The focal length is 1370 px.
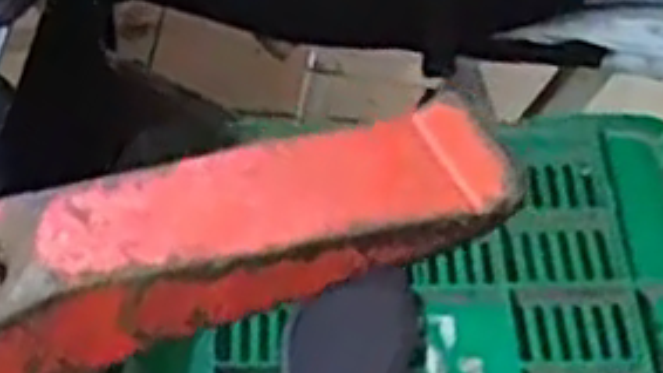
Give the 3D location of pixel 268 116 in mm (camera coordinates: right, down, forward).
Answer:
(-80, -89, 1742)

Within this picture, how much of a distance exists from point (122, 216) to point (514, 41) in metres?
0.872

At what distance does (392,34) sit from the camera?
1.022m

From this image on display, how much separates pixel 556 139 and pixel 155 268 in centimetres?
84.2

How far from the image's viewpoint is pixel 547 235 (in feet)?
3.030

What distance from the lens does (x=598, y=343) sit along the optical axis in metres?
0.867

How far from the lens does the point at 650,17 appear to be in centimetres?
101.0

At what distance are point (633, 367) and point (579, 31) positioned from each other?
0.263 meters

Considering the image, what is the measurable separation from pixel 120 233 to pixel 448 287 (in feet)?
2.407

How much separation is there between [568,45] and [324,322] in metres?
0.297

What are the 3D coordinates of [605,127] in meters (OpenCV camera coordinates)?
(0.191, -0.042, 0.988)

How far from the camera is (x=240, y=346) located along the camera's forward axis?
84.2 cm

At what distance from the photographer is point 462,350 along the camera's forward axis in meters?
0.866

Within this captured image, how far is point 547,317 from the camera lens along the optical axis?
0.878 metres

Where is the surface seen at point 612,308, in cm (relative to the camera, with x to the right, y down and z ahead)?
(17.5, 7.6, 88.7)

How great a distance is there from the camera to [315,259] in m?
0.169

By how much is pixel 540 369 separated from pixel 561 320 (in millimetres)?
45

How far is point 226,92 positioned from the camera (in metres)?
1.736
